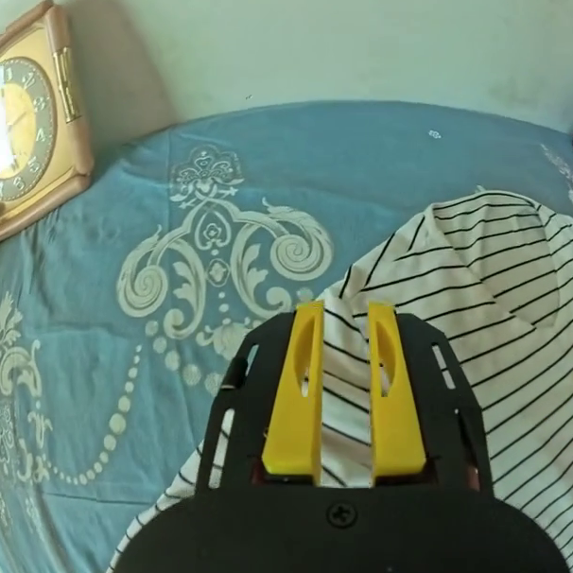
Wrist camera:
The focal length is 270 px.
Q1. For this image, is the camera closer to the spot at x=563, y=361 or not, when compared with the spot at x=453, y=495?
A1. no

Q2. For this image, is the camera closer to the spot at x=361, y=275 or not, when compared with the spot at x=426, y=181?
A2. yes

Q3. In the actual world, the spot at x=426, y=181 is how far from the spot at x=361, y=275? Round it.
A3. 0.21 m

